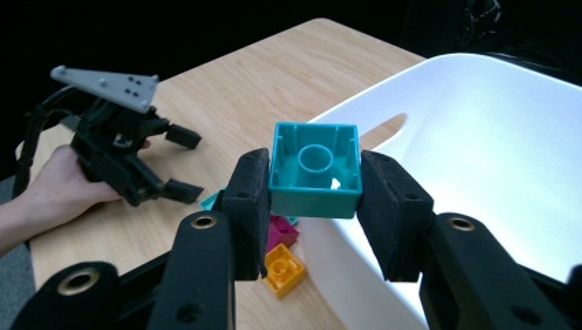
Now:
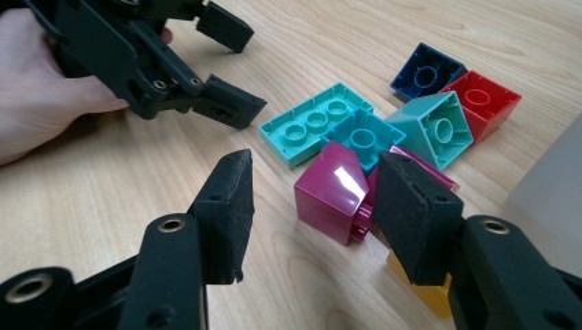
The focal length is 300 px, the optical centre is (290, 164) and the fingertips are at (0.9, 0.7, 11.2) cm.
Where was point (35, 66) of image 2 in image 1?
[73, 177]
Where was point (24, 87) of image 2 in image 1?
[67, 190]
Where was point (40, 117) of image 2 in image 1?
[75, 206]
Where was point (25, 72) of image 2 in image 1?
[68, 181]
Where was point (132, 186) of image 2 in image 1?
[126, 240]
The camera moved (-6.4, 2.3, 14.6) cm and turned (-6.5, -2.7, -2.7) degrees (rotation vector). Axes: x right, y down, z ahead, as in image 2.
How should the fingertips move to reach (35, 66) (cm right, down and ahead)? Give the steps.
Match in image 1: (73, 177)
Lens distortion: small
Without the rotation = (73, 177) rotated by (6.5, 2.7, 2.7) degrees = (94, 133)
Parallax in y = 133 − 66 = 67 px
Pixels from centre = 133 − 164 = -31 px
Depth = (focal length × move down − pixels from centre × move ahead) / parallax = (300 × 2.3 − (-31) × 14.6) / 67 = (690 − (-452.6)) / 67 = 1142.6 / 67 = 17.1 cm
Right of the camera ≈ -14.8 cm
Down from the camera ≈ -5.6 cm
From the fingertips = (right, down, depth) − fingertips = (-14.8, -5.6, 17.1) − (0.9, 0.7, 11.2) = (-15.7, -6.3, 5.9) cm
Between the fingers? no
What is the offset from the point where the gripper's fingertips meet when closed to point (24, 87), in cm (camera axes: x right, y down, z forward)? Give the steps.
Match in image 1: (67, 190)
Lens distortion: small
Without the rotation = (67, 190) rotated by (6.5, 2.7, 2.7) degrees = (88, 146)
Parallax in x = 88 − 24 = 64 px
Pixels from centre = 88 − 290 = -202 px
Depth = (focal length × move right − pixels from centre × move ahead) / parallax = (300 × (-6.4) − (-202) × 14.6) / 64 = (-1920 − (-2949.2)) / 64 = 1029.2 / 64 = 16.1 cm
Right of the camera ≈ -14.5 cm
Down from the camera ≈ -4.2 cm
From the fingertips = (right, down, depth) − fingertips = (-14.5, -4.2, 16.1) − (0.9, 0.7, 11.2) = (-15.4, -4.9, 4.9) cm
Between the fingers? no
